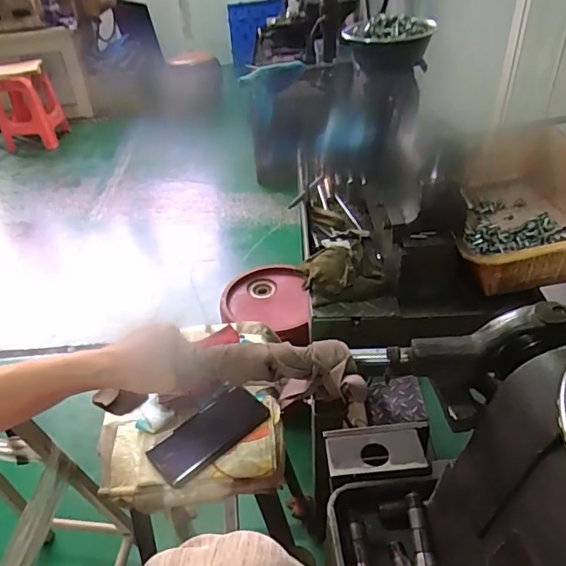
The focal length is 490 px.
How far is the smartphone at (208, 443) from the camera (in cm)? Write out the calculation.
Edge pixels: (158, 474), (257, 398)
Actual span across the line of sight: about 16.8 cm
Span in the image = sqrt((257 - 158)^2 + (474 - 398)^2) = 125 px
Depth = focal length * actual span / span in the image = 490 * 16.8 / 125 = 65.9 cm
